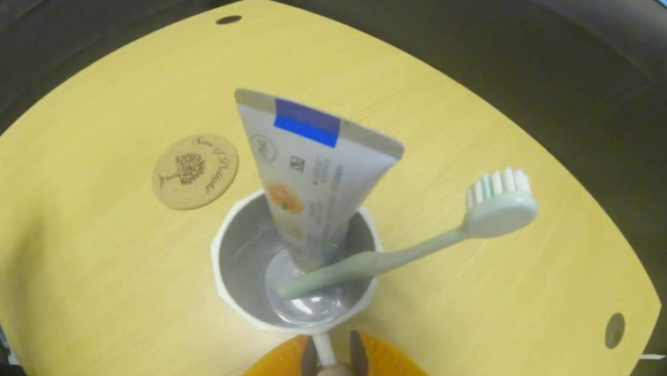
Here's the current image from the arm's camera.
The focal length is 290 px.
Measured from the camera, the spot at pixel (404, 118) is 299mm away.
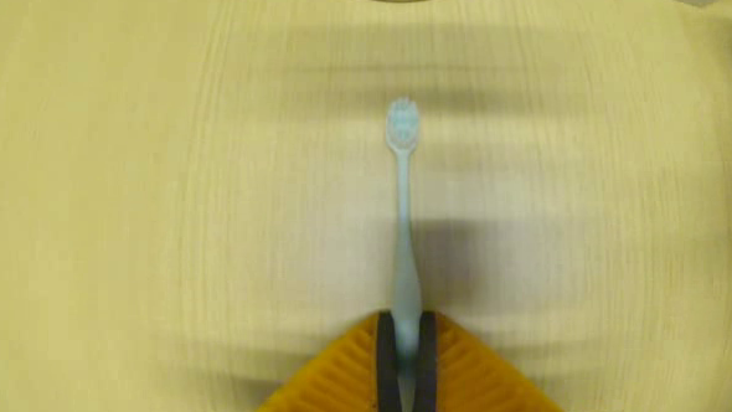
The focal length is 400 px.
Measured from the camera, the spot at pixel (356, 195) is 150mm away.
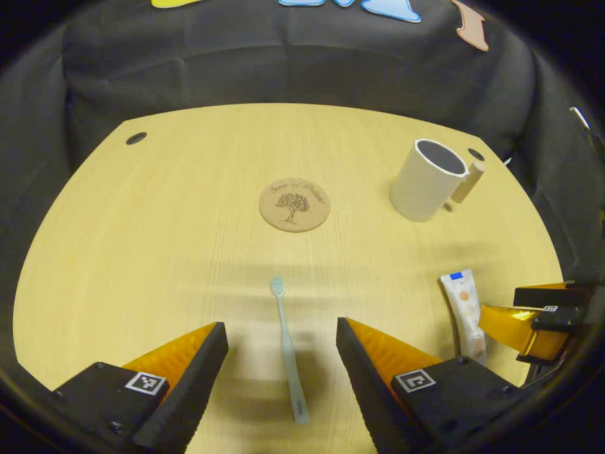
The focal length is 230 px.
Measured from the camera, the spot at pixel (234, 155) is 340mm away.
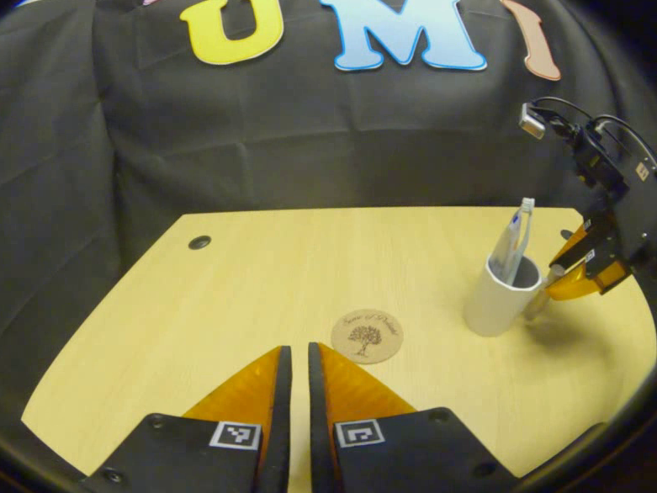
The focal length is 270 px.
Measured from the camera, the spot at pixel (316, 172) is 699mm away.
